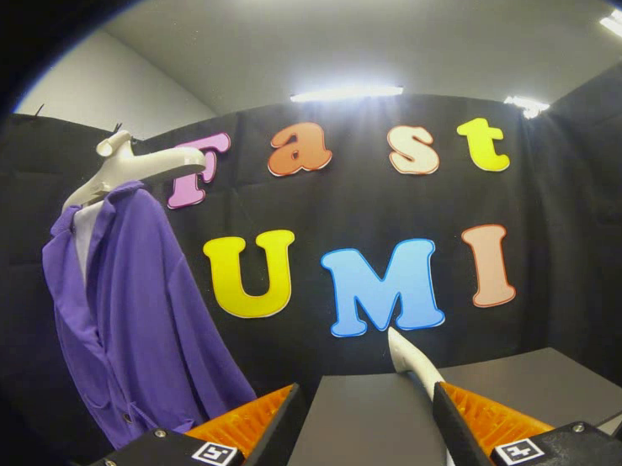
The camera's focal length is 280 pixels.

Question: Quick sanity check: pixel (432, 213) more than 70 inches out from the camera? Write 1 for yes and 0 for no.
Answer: 0

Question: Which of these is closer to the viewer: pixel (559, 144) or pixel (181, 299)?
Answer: Pixel (181, 299).

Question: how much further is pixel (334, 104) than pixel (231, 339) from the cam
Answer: 5.8 inches.

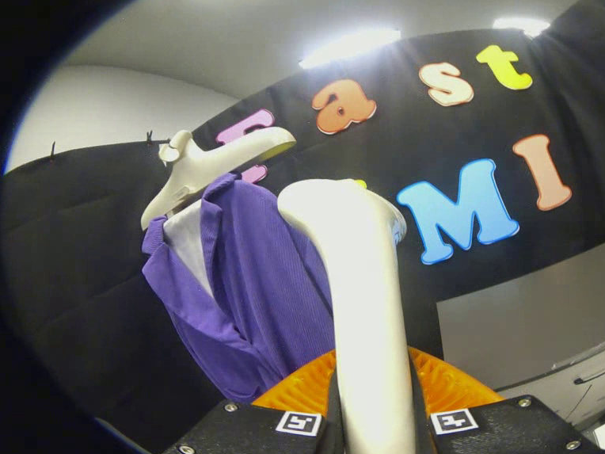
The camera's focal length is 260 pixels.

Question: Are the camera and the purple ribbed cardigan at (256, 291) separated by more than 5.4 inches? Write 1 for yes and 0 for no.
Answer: 1

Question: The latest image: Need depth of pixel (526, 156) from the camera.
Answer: 23.6 inches.

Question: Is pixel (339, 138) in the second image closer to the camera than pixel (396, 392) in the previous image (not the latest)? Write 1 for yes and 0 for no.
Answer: 0

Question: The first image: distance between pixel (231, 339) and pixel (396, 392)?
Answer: 24.5 inches.

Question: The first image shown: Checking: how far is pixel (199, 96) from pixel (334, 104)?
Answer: 94.7 inches.

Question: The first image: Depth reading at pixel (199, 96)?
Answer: 99.9 inches.

